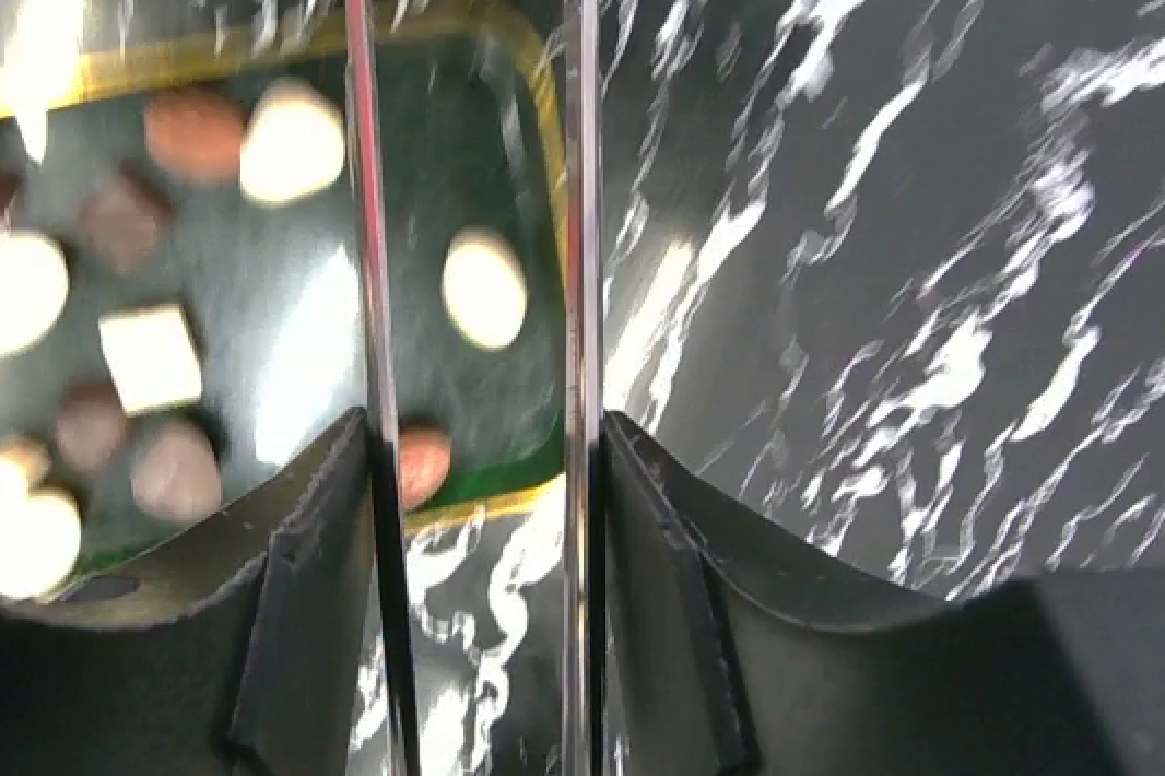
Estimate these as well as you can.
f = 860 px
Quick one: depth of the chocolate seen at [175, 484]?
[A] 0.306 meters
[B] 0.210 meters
[A]
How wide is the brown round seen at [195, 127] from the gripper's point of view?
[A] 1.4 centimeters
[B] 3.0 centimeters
[B]
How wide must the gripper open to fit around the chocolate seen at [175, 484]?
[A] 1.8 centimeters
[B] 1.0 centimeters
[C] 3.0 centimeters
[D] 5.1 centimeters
[C]
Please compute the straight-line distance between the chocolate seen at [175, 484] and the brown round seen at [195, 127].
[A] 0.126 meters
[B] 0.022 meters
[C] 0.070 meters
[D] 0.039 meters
[A]
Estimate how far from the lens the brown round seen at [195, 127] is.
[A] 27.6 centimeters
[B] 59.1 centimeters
[A]
